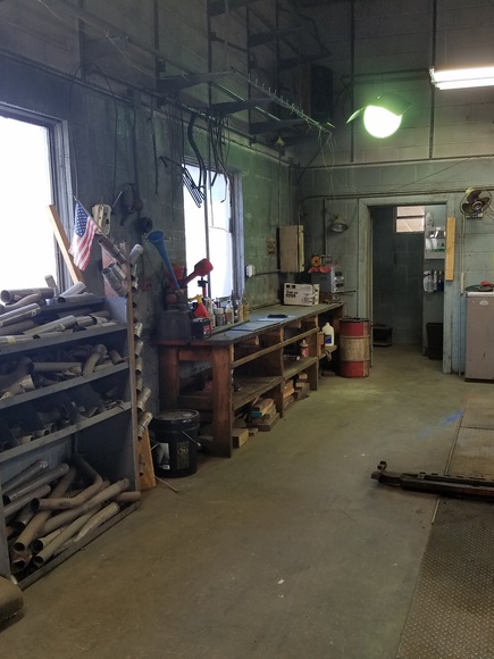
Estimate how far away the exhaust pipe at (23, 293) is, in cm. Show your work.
Edges: (0, 297), (55, 293)
Physical size ≈ 27.4 cm
Size in the image = √((55 - 0)² + (297 - 293)²) = 55 px
Focal length ≈ 660 px
Distance = focal length × physical size / size in the image = 660 × 27.4 / 55 = 328.8 cm
